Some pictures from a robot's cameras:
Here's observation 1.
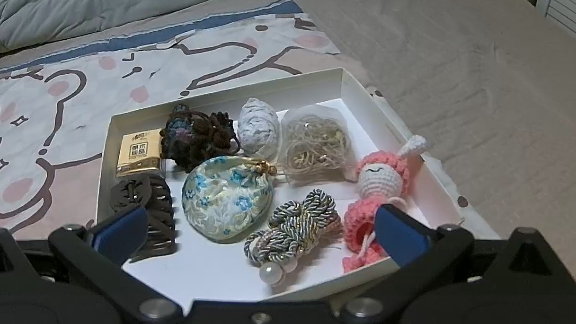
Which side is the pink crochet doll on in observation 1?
Right
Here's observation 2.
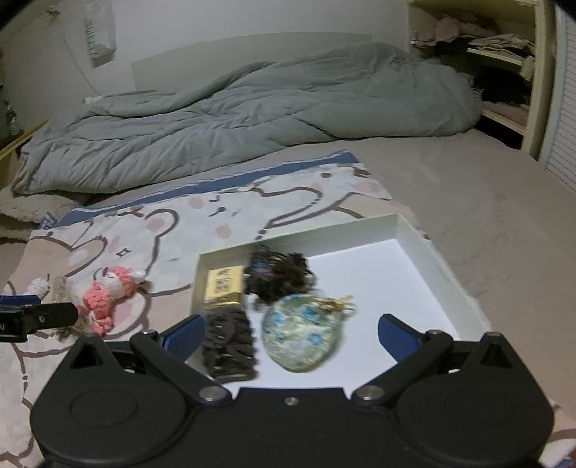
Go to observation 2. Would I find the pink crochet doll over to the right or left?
Left
